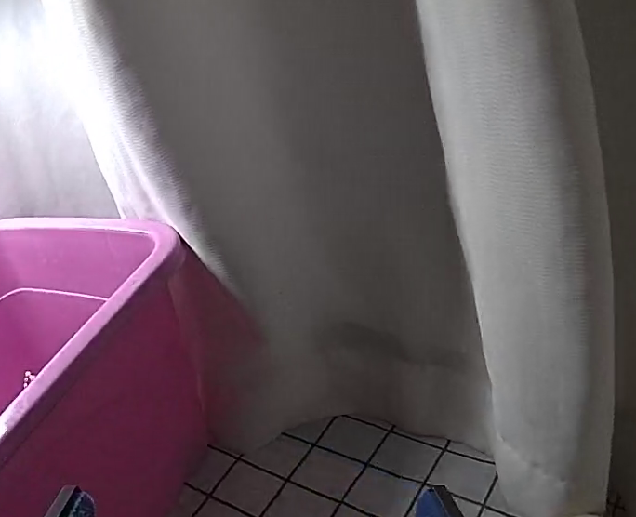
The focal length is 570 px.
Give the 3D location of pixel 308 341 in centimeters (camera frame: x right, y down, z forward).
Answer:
(-0.7, 5.9, 40.4)

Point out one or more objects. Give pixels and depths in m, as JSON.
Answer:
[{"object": "tub", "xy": [66, 233], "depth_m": 0.407}]

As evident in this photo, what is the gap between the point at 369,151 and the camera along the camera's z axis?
1.076 feet

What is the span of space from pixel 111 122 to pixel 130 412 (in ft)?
0.581

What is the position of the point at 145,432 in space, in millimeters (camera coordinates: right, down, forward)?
(-112, 112, 347)

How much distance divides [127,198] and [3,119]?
15.8 cm

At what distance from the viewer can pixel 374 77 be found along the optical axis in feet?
0.977

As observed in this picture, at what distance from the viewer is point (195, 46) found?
0.286 meters

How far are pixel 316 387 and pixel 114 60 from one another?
27.6 centimetres

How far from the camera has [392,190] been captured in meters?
0.336

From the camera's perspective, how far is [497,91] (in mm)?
198

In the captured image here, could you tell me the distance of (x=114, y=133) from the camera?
32.2 cm

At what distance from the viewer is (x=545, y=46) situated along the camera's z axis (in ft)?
0.570

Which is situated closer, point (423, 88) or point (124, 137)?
point (423, 88)

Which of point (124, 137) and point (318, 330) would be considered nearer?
point (124, 137)

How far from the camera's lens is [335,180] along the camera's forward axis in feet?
1.148

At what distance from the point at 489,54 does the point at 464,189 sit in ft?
0.271

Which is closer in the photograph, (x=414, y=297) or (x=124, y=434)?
(x=124, y=434)
